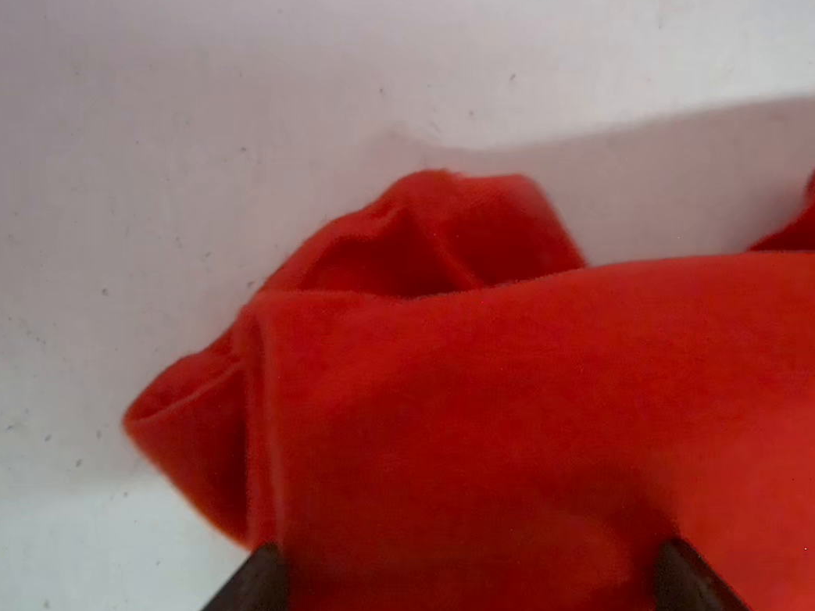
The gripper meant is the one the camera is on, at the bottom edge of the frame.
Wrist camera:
[request] From the jaws, how far left or right is the red cloth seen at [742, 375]? Roughly is fine.
[reply] 5 cm to the right
[request] Where does the red cloth lie vertically with respect to the gripper's line of approach, according to the wrist camera? Roughly is fine.
[reply] 3 cm up
[request] Guess how far the red cloth is from the lens. Roughly is fine.
[reply] approximately 10 cm
